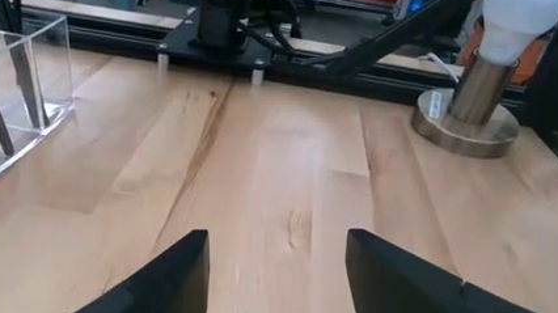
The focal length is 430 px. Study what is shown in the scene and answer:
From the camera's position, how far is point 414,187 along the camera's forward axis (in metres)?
0.342

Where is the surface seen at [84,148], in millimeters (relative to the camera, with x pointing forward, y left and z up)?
(312, 148, 6)

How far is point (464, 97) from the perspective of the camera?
41.2cm

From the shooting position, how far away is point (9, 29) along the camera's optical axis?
316 mm

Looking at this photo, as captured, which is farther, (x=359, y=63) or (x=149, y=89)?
(x=359, y=63)

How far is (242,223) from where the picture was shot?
271mm

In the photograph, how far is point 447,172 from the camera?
0.372 metres

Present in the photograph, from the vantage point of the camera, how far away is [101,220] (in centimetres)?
25.0

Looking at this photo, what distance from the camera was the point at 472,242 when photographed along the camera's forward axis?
295 millimetres

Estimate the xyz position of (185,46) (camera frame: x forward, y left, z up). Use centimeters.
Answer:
(46.8, 10.4, 12.1)

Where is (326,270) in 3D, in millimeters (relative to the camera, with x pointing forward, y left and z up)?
(249, -28, -67)

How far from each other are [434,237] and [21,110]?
0.998ft

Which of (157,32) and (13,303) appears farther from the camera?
(157,32)

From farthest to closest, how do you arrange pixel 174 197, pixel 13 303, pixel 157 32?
pixel 157 32 > pixel 174 197 > pixel 13 303

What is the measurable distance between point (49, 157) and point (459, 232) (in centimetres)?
29.6

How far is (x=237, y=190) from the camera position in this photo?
29.9cm

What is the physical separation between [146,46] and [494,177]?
14.82 inches

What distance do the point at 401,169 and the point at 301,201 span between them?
10.7 centimetres

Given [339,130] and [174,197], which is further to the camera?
[339,130]

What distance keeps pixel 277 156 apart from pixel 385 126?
138 millimetres

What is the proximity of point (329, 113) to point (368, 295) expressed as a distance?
353mm

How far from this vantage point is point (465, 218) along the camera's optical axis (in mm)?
319

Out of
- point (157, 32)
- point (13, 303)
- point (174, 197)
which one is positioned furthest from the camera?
point (157, 32)
